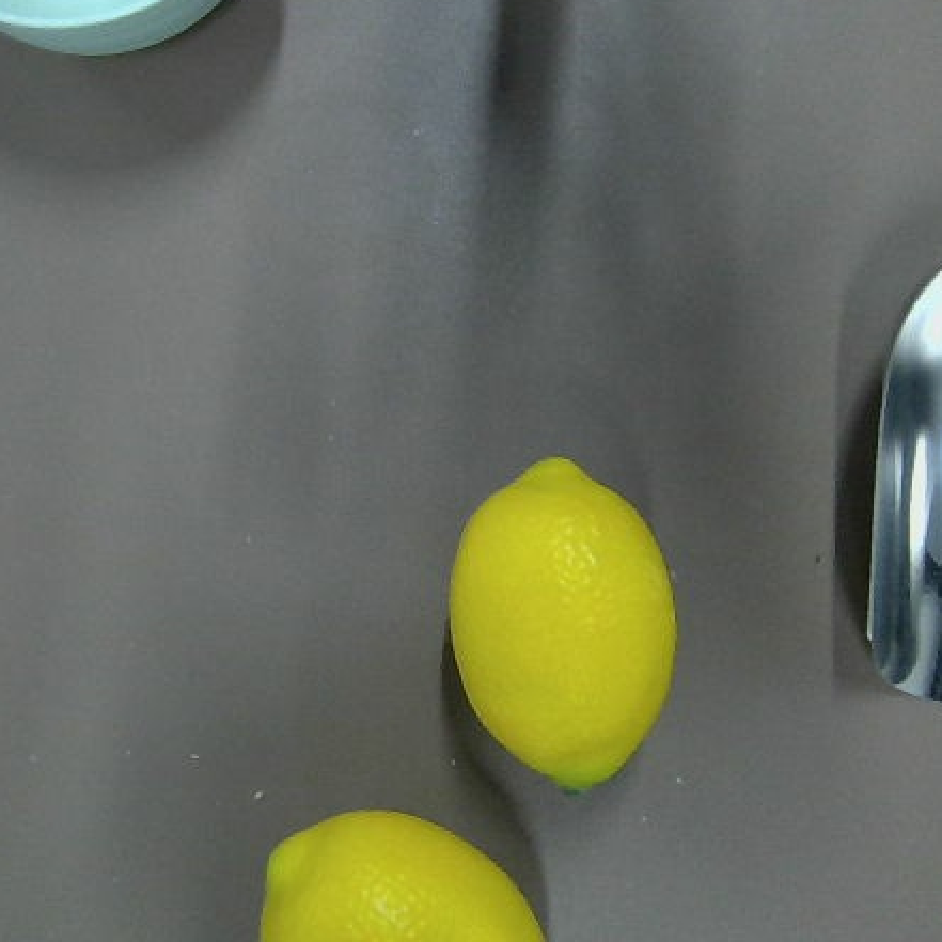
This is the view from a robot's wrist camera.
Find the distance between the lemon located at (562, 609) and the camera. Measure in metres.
0.264
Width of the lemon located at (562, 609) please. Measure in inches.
2.9
